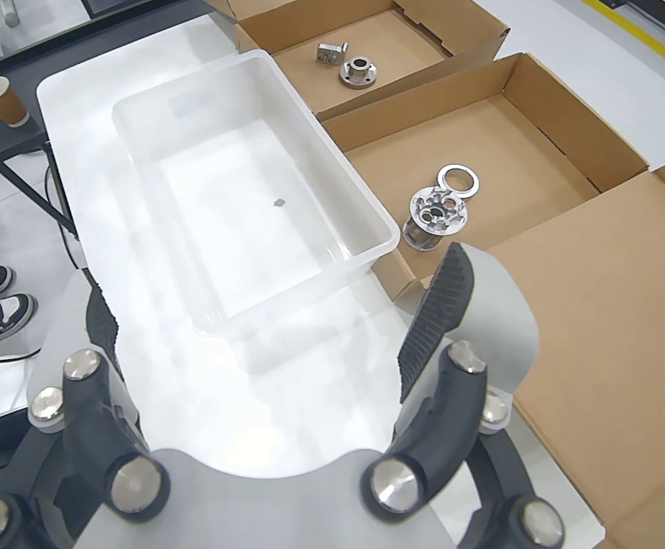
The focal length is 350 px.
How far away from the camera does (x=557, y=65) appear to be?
1.43m

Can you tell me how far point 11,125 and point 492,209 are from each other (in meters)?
1.19

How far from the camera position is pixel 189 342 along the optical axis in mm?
352

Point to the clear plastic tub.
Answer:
[331,152]

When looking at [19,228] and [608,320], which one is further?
[19,228]

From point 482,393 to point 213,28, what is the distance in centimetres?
69.5

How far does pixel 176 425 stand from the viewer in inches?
12.76

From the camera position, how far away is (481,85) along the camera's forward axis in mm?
481

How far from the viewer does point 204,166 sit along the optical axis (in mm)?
424

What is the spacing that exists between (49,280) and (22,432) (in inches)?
23.71

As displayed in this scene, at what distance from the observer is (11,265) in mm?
993

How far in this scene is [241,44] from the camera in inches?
18.40

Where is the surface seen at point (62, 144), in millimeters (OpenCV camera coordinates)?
(-392, -183, 429)

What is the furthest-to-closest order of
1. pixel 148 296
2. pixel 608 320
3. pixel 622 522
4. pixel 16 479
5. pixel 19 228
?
pixel 19 228 > pixel 148 296 > pixel 608 320 > pixel 622 522 > pixel 16 479

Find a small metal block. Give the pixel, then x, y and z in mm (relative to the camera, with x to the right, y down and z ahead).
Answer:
(329, 52), at (-3, -342, 504)

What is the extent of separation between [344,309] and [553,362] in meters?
0.18

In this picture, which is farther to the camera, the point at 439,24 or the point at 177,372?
the point at 439,24

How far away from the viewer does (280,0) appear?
0.53 m

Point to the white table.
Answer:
[293,386]

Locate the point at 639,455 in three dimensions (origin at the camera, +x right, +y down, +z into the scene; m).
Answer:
(0.211, 0.125, 0.265)
